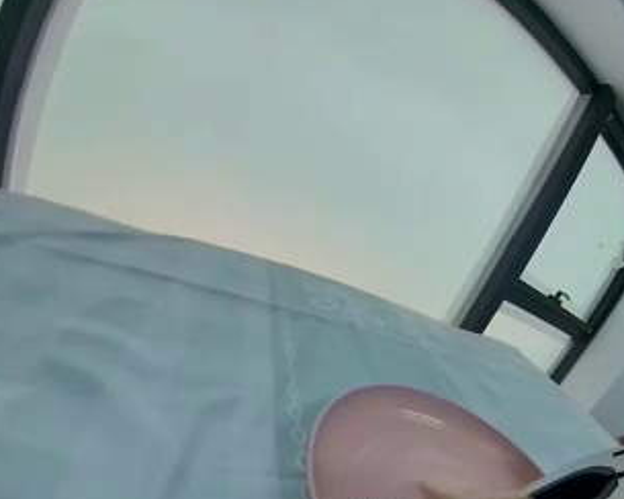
How much distance lies between the plate located at column 391, row 434 and point column 610, row 459, point to point?
[A] 10.7 inches
[B] 7.0 inches
[B]
How far does the plate located at column 391, row 434 lie from the point of view of this shot?
[A] 5.5 inches
[B] 9.1 inches
[C] 3.3 inches
[B]
Quick sanity check: point column 584, row 232 more than 70 inches out from the camera?
[A] No
[B] Yes
[A]
More than 40 inches between the camera and point column 463, row 350?
[A] Yes
[B] No
[B]
Is point column 479, row 246 located more distant from the camera compared to point column 238, row 457?
[A] No
[B] Yes
[B]
depth of point column 295, row 111
[A] 24.0 inches
[B] 73.8 inches
[C] 34.9 inches
[D] 50.8 inches
[C]
am i right that point column 610, row 459 is further from camera than point column 399, row 105
[A] Yes
[B] No
[B]
